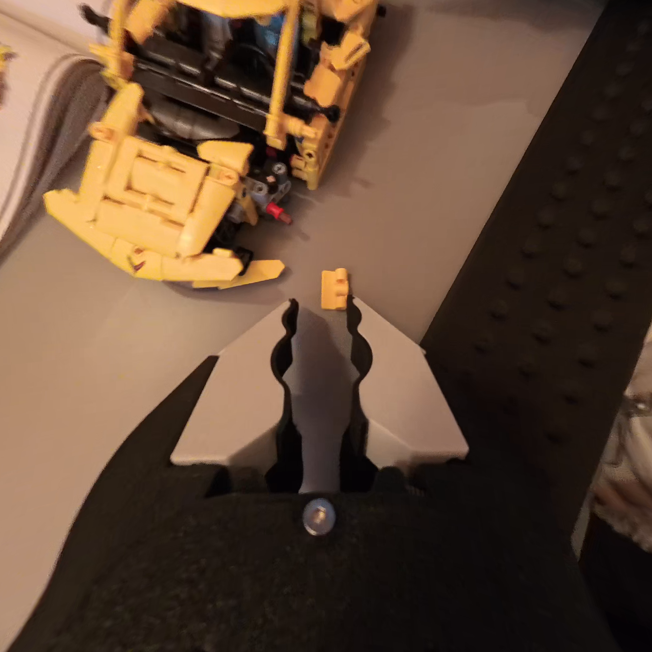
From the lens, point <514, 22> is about 8.3 in away.
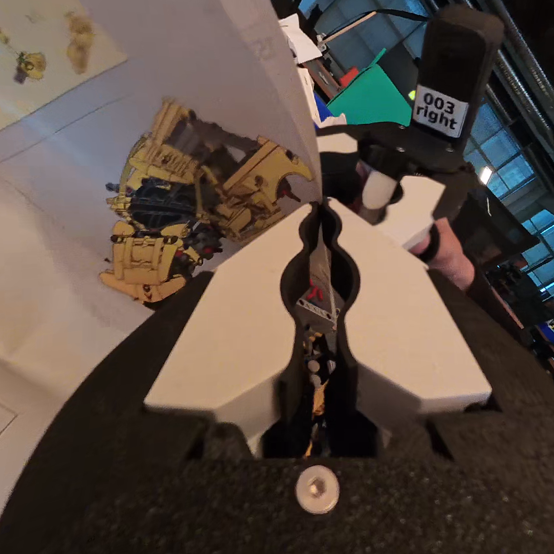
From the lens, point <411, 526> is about 1.9 in away.
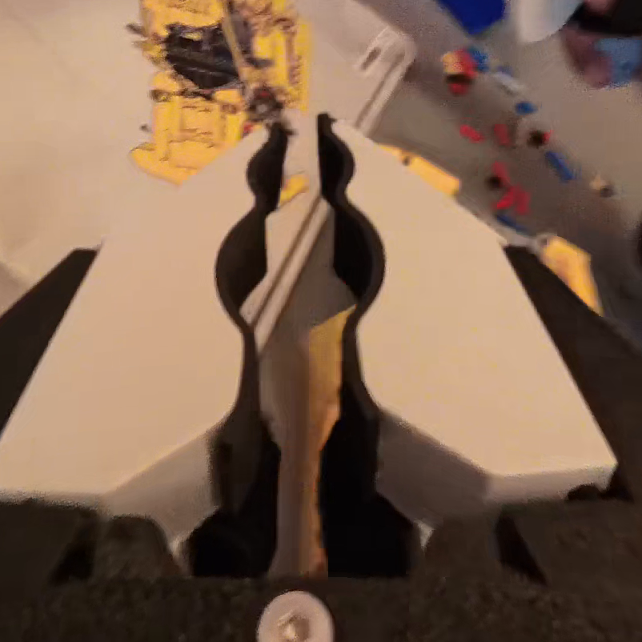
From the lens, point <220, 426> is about 2.9 in away.
